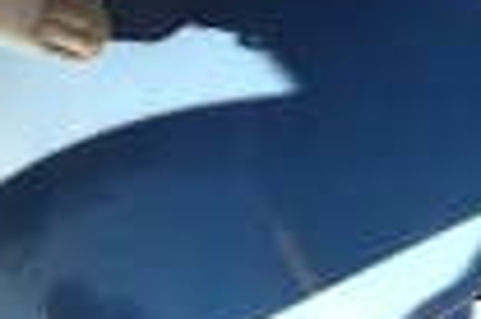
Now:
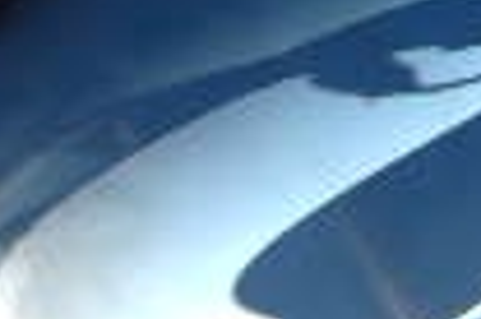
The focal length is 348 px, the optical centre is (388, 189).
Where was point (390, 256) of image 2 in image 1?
[455, 29]
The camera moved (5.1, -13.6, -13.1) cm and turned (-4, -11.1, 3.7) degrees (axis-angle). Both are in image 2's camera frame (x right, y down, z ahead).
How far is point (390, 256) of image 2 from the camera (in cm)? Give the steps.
Same point in image 1: (455, 29)
Lens distortion: too large to triangulate
Depth by eye ≈ 26.4 cm
